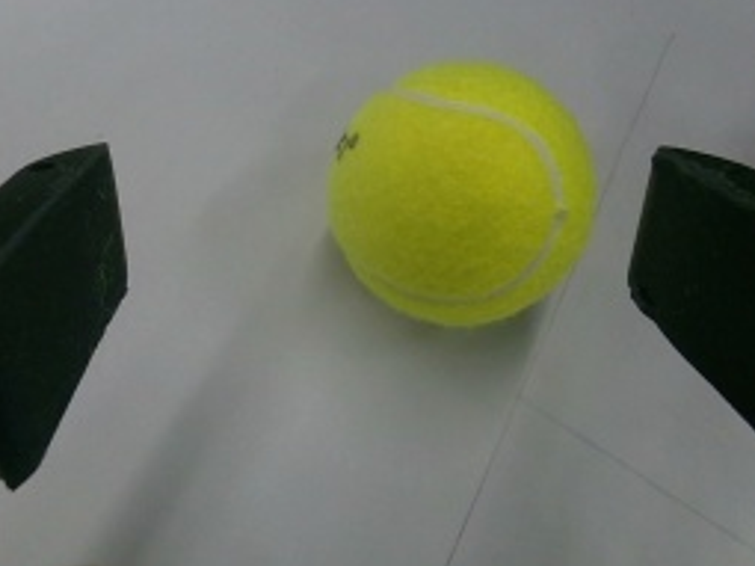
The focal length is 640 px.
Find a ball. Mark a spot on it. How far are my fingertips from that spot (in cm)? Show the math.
Where the fingertips would meet: pixel (365, 209), depth ≈ 10.8 cm
Ball: pixel (463, 191), depth ≈ 13.6 cm
Forward = object depth - fingertip depth = 13.6 - 10.8 = 2.8 cm
Right of the fingertips ≈ 2.2 cm
Down from the fingertips ≈ -0.5 cm
Total distance = √(forward² + right² + down²) = √(2.8² + 2.2² + (-0.5)²) = 3.6 cm
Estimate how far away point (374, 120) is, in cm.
15.1
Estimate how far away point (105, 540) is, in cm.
14.2
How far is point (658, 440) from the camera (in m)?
0.183
